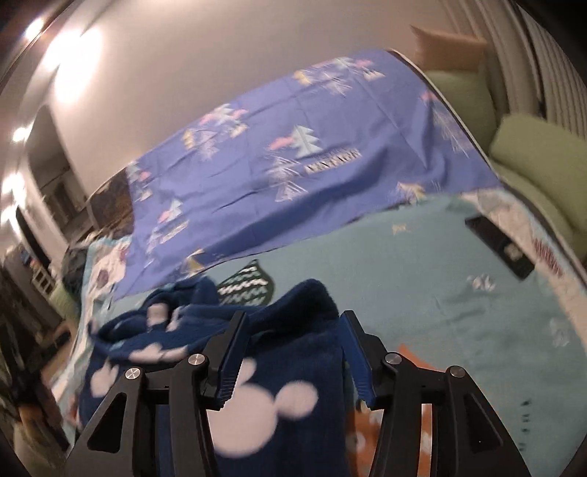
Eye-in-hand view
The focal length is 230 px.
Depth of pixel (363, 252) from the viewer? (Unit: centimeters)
33.7 centimetres
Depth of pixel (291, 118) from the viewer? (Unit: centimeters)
74.4 centimetres
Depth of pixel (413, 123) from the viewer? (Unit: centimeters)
61.1 centimetres
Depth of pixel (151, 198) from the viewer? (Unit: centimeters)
90.2 centimetres
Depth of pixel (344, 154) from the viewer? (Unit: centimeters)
64.0 centimetres
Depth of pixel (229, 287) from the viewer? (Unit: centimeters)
35.9 centimetres
